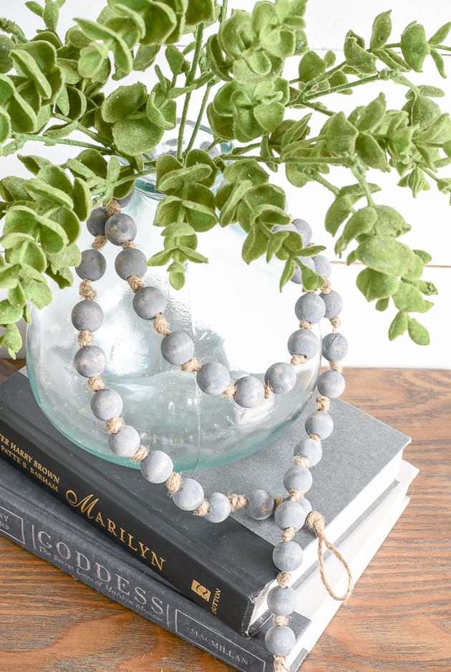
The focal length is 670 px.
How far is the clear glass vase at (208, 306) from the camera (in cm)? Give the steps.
Edges: (243, 230), (70, 439)
Physical size ≈ 20.0 cm
Size in pixels = √((243 − 70)² + (439 − 230)²) = 271 px
Distance = focal length × physical size ÷ size in pixels = 670 × 20.0 ÷ 271 = 49.4 cm
